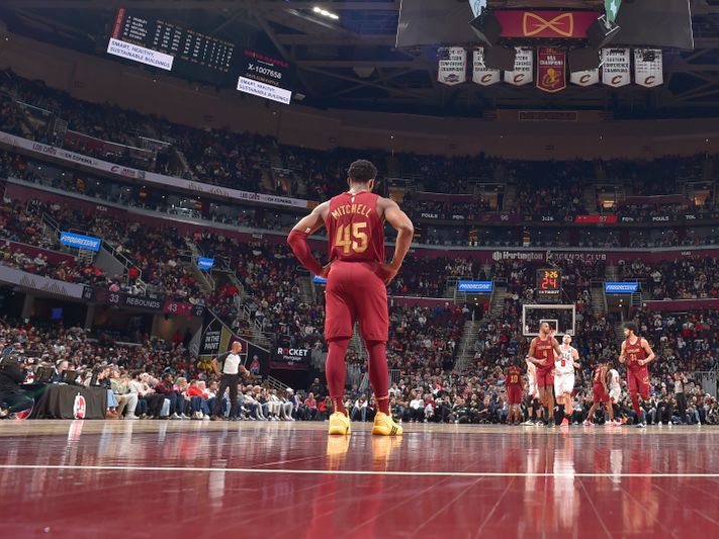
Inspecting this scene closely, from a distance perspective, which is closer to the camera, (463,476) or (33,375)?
(463,476)

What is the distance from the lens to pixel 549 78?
20664 millimetres

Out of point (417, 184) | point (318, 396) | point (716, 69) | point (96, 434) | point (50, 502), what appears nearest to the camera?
point (50, 502)

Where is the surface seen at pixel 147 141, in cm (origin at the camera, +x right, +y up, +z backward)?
(-1179, 713, -3752)

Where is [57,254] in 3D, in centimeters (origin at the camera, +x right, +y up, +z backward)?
(-1306, 66, -2915)

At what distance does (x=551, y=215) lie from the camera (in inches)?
1612

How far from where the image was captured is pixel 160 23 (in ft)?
99.5

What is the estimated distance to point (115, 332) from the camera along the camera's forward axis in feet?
101

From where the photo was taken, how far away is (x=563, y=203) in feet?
138

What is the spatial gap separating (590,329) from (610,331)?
112 cm

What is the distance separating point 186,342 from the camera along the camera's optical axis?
32695 mm

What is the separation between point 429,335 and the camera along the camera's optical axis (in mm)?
35744

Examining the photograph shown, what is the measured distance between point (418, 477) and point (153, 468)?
104 centimetres

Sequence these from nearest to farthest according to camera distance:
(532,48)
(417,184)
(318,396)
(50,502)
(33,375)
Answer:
1. (50,502)
2. (33,375)
3. (532,48)
4. (318,396)
5. (417,184)

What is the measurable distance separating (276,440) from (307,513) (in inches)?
149

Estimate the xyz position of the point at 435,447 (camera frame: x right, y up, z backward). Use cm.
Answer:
(51, -119, -455)

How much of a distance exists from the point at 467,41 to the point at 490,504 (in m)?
15.6

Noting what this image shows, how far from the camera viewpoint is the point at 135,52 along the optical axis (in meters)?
29.6

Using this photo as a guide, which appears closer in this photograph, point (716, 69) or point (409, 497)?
point (409, 497)

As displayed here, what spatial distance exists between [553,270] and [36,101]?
88.6ft

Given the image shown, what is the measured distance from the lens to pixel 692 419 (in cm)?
2341

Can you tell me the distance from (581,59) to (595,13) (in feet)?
5.54

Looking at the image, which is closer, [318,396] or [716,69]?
[318,396]
